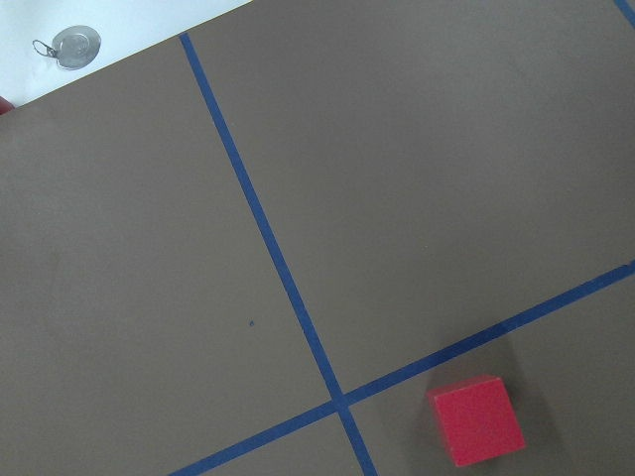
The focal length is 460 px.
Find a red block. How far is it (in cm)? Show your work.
Position in the image: (477, 421)
Endpoints: (441, 431), (511, 407)
Apparent size = √((511 − 441)² + (431 − 407)²) = 74 px
Real size ≈ 5.3 cm
Depth = focal length × real size ÷ apparent size = 460 × 5.3 ÷ 74 = 32.9 cm
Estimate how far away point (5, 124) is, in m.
0.483
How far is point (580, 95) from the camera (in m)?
0.427
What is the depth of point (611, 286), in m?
0.386
